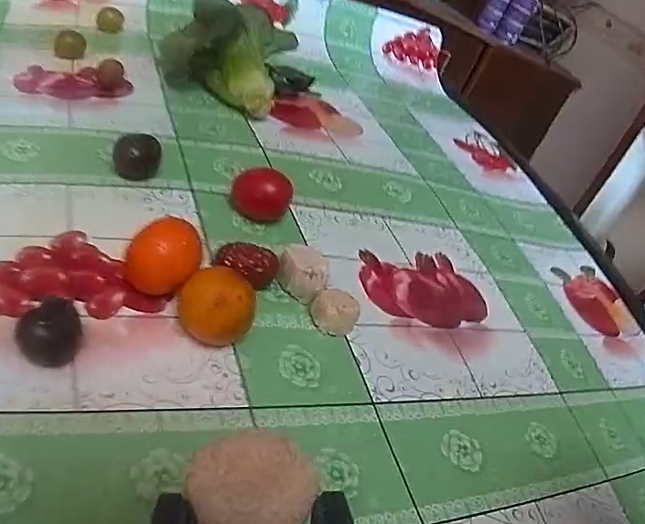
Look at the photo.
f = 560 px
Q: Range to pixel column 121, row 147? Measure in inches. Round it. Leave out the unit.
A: 11
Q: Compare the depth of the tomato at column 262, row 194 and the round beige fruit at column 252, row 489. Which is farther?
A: tomato
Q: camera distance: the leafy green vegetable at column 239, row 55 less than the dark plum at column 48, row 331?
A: No.
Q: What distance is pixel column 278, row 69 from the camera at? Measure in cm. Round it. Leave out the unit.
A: 43
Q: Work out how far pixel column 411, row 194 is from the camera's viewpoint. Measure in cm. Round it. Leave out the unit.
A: 41
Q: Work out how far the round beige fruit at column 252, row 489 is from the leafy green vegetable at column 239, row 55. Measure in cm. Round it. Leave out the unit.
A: 35
